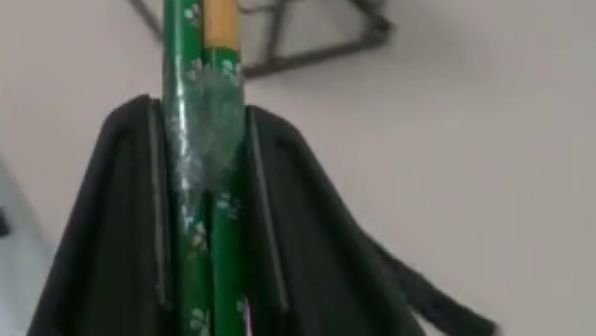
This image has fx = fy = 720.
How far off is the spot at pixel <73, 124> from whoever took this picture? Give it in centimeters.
Depth: 41.0 centimeters.
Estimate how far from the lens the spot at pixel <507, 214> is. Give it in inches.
I'd estimate 19.1 inches.
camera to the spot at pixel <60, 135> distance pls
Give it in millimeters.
I'd estimate 400 millimeters.
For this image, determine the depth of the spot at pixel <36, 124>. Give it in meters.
0.400 meters from the camera.
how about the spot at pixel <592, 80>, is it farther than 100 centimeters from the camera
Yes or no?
No
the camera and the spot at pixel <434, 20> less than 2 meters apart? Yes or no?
Yes
